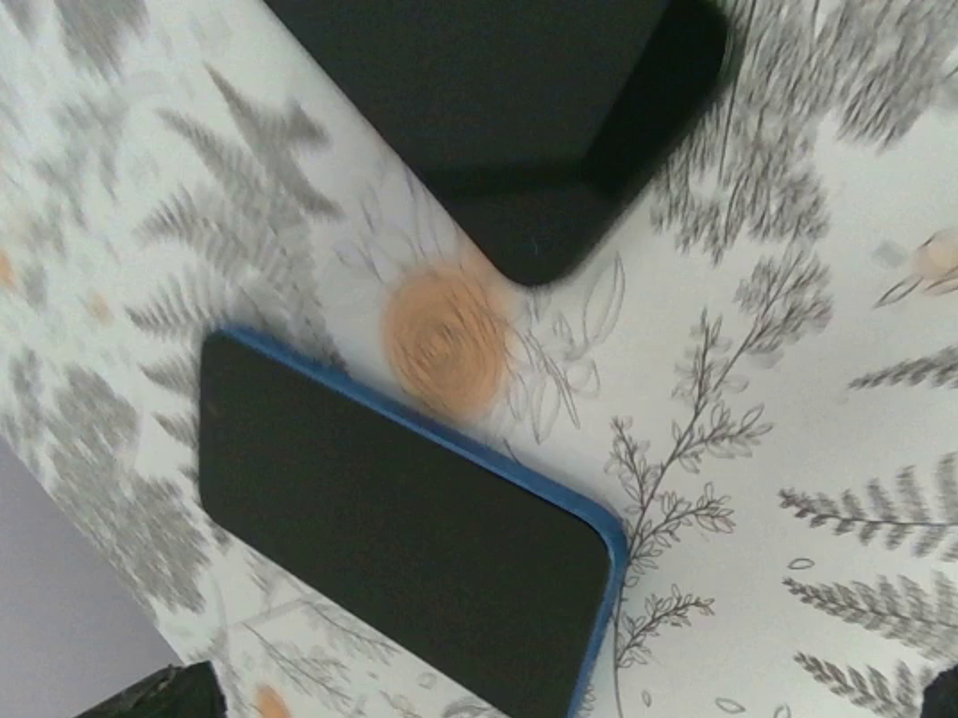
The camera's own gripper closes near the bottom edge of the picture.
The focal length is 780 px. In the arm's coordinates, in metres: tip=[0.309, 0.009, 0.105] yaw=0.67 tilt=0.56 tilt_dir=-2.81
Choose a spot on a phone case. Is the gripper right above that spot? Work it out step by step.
Phone case: at (475, 452)
Spot straight below the gripper: (771, 500)
Error right in the picture ≈ -0.075 m
Error up in the picture ≈ 0.001 m
Picture right, in the arm's axes = (cos(yaw), sin(yaw)) = (cos(0.67), sin(0.67)) = (0.784, 0.621)
Picture up, in the arm's axes = (-sin(yaw), cos(yaw)) = (-0.621, 0.784)
Move = error right × picture right + error up × picture up = -0.075 × (0.784, 0.621) + 0.001 × (-0.621, 0.784) = (-0.059, -0.046) m
Target = tip + move = (0.309, 0.009) + (-0.059, -0.046) = (0.250, -0.037) m
Length of the move = √((-0.059)² + (-0.046)²) = 0.075 m
Lined up (within 0.02 m)? 0.075 ≥ 0.02, so no
